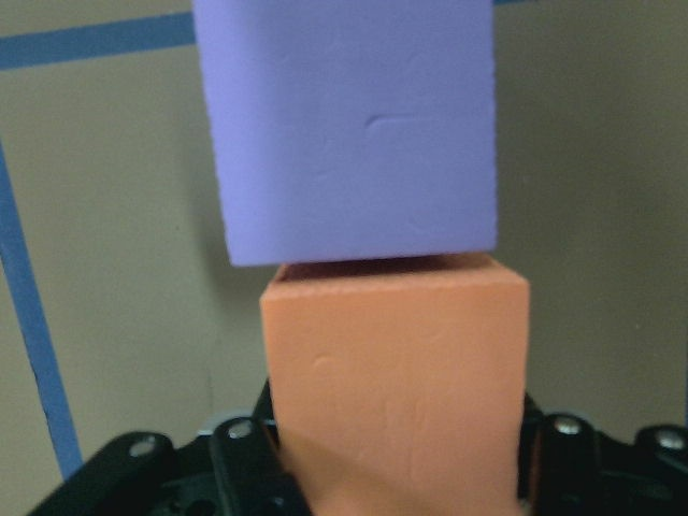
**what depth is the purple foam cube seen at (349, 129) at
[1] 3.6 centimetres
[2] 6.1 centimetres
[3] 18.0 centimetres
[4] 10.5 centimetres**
[4]

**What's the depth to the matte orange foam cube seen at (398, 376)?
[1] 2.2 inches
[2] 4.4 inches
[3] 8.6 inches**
[2]

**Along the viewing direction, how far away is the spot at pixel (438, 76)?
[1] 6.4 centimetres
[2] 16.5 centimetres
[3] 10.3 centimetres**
[3]

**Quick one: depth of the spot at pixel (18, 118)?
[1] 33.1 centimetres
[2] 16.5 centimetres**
[2]

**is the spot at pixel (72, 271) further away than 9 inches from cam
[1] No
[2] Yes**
[1]

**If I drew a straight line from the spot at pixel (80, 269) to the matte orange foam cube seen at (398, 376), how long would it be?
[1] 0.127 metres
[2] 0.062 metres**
[1]

